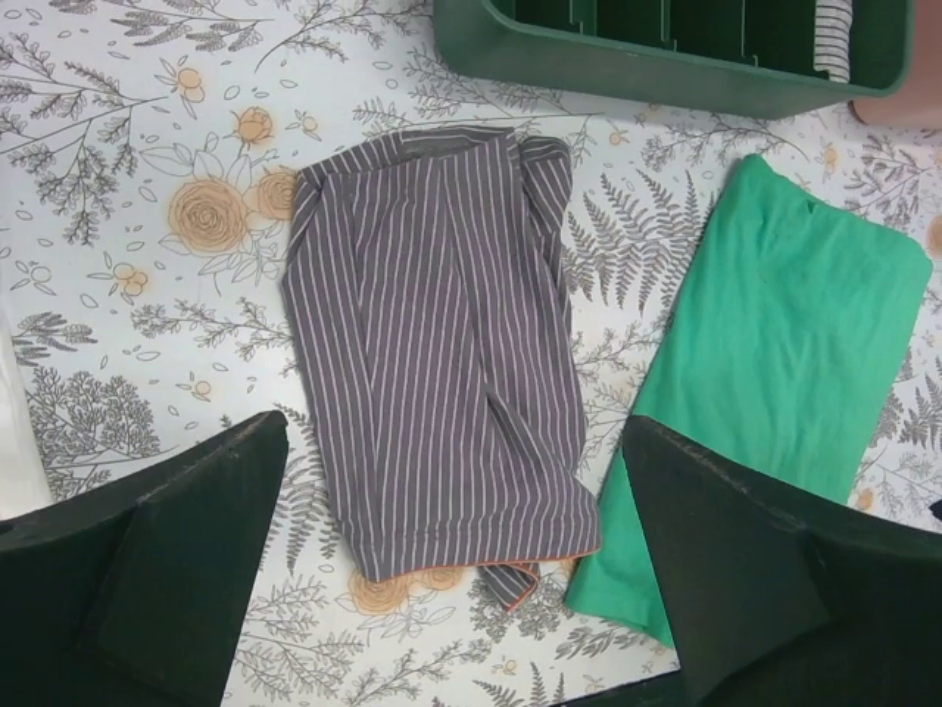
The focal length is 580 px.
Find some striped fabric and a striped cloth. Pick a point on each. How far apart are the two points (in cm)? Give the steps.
Striped fabric: pixel (427, 298), depth ~ 33.9 cm
Striped cloth: pixel (826, 25), depth ~ 36.8 cm
Offset across the image ~ 31.2 cm
Depth offset = 36.8 - 33.9 = 2.9 cm
Straight-line distance = sqrt(offset across the image**2 + depth offset**2) = sqrt(31.2**2 + 2.9**2) = 31.3 cm
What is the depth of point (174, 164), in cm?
30.1
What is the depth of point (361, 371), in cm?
33.3
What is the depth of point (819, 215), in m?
0.43
